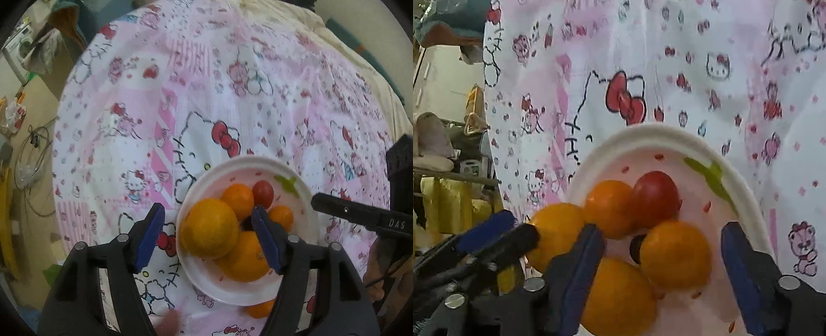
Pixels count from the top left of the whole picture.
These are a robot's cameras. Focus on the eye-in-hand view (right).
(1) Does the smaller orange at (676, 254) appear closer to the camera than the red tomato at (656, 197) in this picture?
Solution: yes
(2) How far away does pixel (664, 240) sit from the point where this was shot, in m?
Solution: 0.159 m
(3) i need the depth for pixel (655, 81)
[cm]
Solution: 20.7 cm
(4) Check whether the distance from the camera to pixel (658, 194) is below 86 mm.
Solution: no
